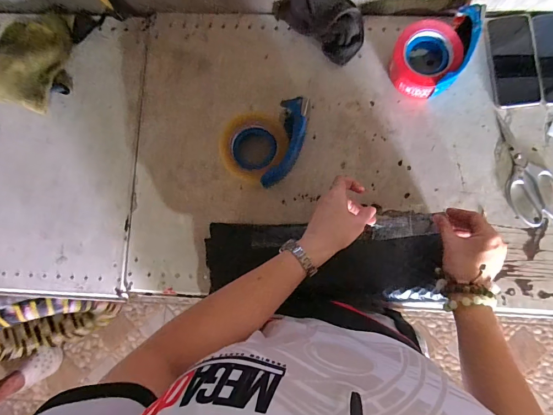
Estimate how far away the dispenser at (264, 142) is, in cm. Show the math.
Opposite edges: (280, 101), (280, 181)
True span ≈ 13.7 cm
Span in pixels = 181 - 101 = 80 px
Focal length ≈ 330 px
Distance = focal length × true span / span in pixels = 330 × 13.7 / 80 = 56.5 cm
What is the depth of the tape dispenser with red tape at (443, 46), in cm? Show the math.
Opposite edges: (393, 51), (475, 50)
True span ≈ 14.2 cm
Span in pixels = √((475 - 393)² + (51 - 50)²) = 82 px
Distance = focal length × true span / span in pixels = 330 × 14.2 / 82 = 57.1 cm
